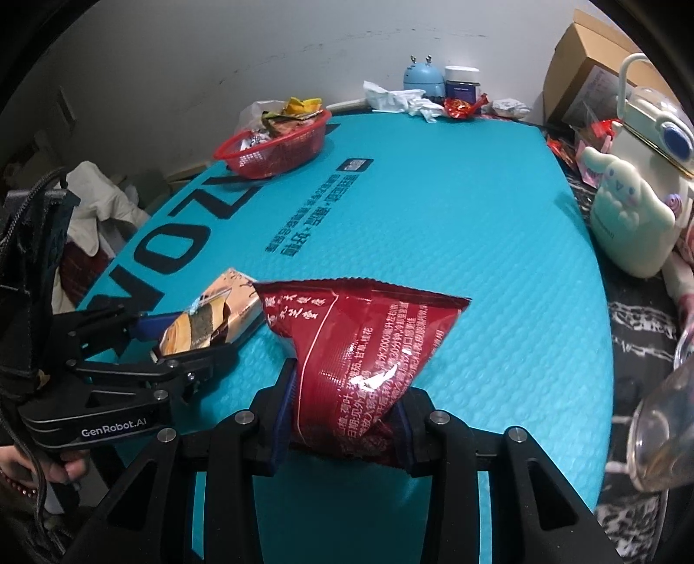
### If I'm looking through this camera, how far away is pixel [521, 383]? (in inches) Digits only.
4.5

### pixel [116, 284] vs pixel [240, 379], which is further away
pixel [116, 284]

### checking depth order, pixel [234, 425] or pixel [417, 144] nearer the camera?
pixel [234, 425]

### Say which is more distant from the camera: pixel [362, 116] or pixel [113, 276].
pixel [362, 116]

